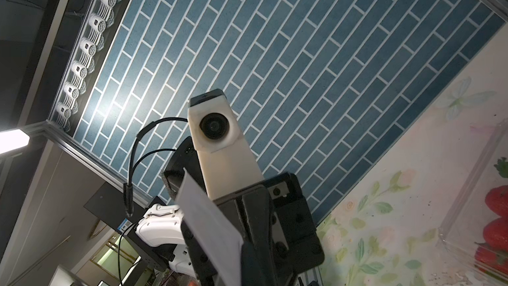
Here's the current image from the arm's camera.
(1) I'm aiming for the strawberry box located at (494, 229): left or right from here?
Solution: right
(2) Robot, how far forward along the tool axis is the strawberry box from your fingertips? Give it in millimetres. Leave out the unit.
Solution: 120
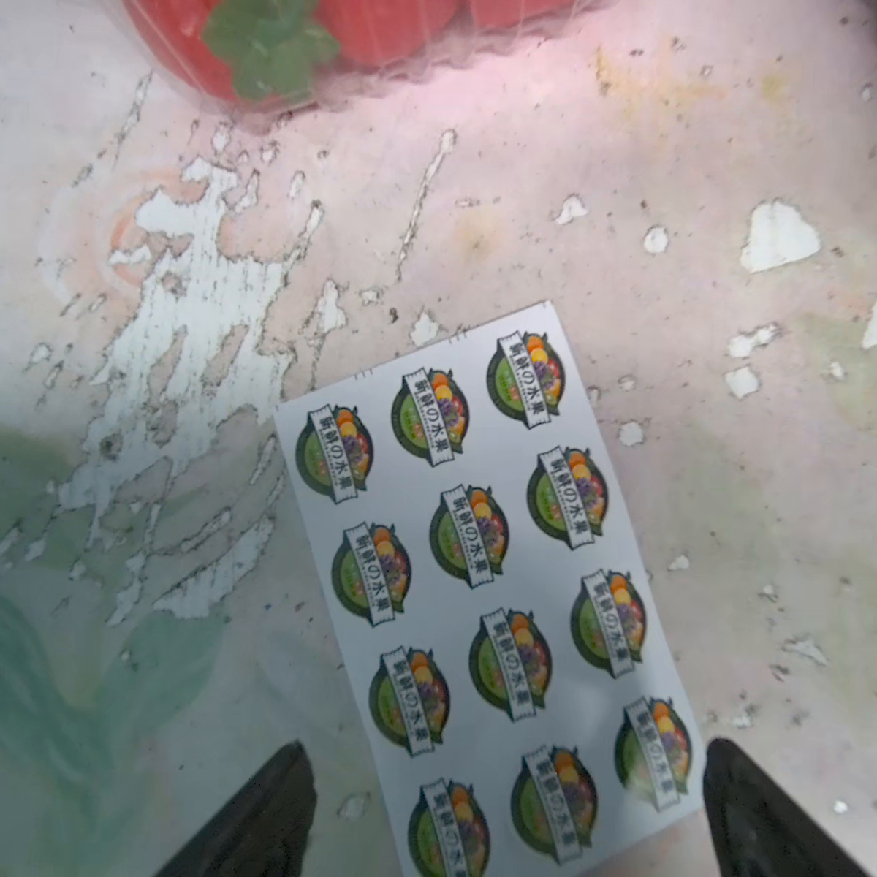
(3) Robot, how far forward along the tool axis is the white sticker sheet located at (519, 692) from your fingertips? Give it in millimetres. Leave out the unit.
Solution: 17
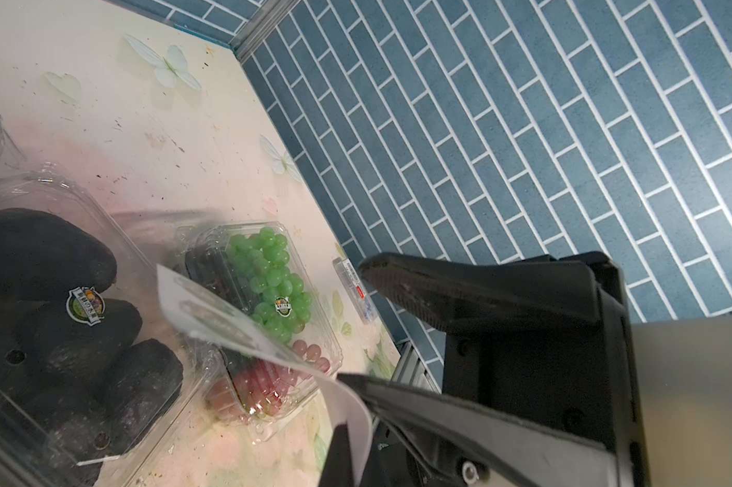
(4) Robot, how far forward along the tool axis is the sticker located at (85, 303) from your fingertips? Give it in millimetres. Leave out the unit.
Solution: 115
